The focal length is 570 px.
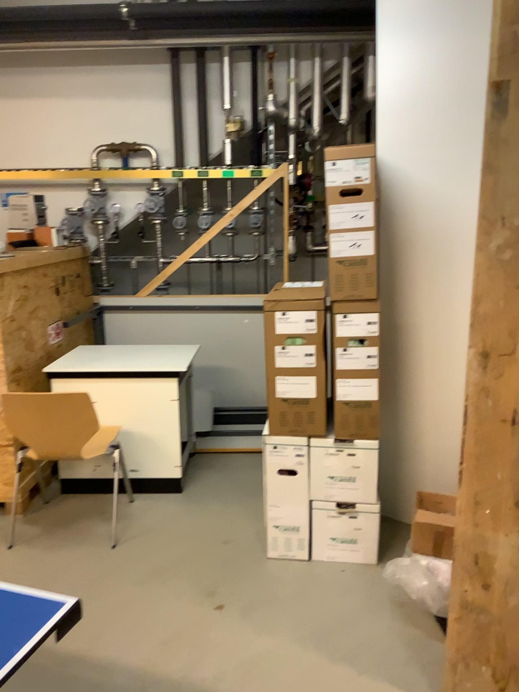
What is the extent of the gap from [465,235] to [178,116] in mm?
3082

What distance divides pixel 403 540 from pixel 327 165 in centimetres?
183

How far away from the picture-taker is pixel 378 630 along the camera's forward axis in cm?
223

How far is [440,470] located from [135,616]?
1523 millimetres

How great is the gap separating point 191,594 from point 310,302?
4.46 ft

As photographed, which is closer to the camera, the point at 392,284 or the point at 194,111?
the point at 392,284

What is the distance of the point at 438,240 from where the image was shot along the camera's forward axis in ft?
8.14

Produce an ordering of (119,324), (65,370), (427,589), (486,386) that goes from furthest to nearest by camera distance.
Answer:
(119,324), (65,370), (427,589), (486,386)

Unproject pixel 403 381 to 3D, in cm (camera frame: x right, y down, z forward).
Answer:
(70, 21, 279)

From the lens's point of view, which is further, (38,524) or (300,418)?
(38,524)

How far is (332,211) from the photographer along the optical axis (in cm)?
233

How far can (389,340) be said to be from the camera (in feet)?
9.10

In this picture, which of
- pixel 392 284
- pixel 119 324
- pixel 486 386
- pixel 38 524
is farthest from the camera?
pixel 119 324

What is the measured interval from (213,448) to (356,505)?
1.61 metres

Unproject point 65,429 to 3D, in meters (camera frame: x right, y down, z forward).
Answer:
(-0.92, 0.43, 2.72)

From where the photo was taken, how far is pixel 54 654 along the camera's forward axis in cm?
212

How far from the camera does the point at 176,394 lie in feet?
11.2

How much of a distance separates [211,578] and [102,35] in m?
3.54

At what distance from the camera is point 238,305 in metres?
4.30

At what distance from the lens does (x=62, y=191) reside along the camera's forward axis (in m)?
4.62

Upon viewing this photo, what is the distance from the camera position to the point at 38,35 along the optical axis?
378 cm

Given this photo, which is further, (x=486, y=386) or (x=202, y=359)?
(x=202, y=359)

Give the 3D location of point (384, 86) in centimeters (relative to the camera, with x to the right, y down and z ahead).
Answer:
(54, -108, 245)
